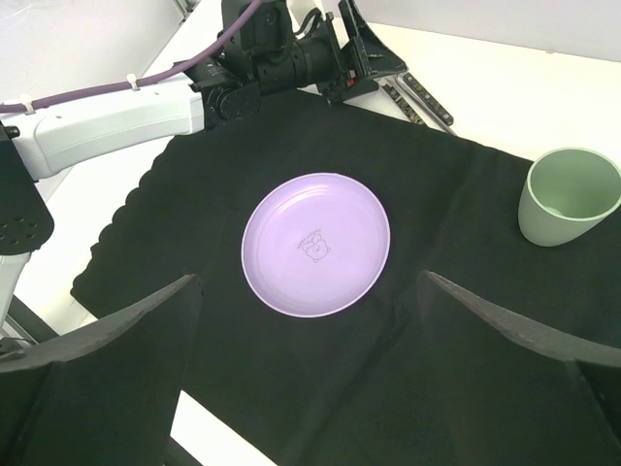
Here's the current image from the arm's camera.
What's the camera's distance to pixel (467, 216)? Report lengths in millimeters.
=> 469 millimeters
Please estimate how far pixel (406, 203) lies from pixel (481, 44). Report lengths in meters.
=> 0.29 meters
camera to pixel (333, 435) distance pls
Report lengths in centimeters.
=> 42 centimeters
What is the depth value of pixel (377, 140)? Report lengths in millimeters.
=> 548 millimeters
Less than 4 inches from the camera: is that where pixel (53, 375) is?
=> Yes
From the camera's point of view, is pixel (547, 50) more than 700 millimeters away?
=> No
